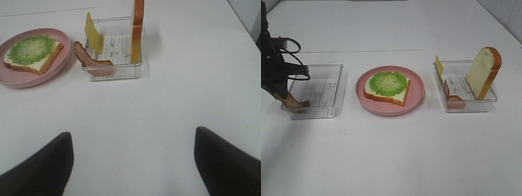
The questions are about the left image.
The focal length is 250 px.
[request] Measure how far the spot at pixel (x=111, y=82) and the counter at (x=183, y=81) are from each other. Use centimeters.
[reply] ~13.7 centimeters
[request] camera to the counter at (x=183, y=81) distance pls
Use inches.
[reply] 18.4 inches or so.
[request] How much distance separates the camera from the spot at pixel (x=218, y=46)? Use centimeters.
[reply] Roughly 52.5 centimeters from the viewpoint.
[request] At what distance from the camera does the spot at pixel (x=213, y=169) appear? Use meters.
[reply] About 0.104 meters from the camera.
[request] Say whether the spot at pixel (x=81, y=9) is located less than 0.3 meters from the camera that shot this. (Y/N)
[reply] N
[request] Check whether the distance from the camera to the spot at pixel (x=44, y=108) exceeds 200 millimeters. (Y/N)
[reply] Y
